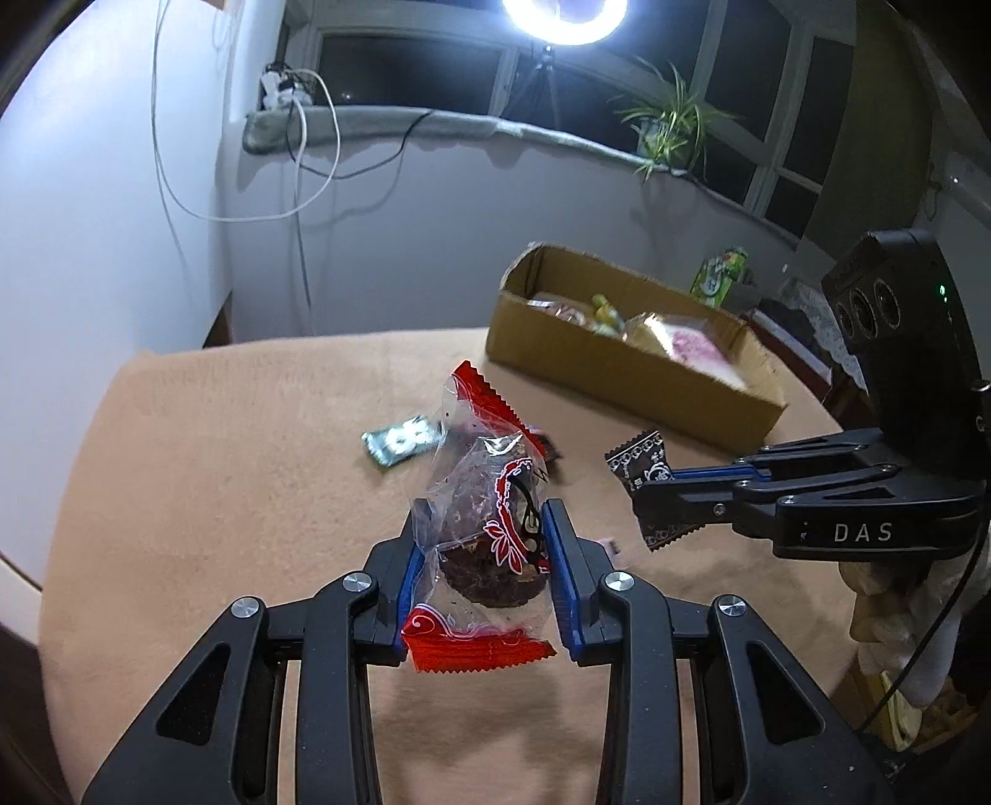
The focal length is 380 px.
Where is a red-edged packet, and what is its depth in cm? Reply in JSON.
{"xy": [480, 613], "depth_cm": 8.4}
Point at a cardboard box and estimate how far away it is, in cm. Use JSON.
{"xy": [672, 395], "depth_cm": 26.5}
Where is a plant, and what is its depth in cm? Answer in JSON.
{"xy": [672, 132], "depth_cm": 54.9}
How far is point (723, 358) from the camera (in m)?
0.324
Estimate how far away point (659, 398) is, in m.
0.272
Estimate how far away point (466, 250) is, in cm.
68.4
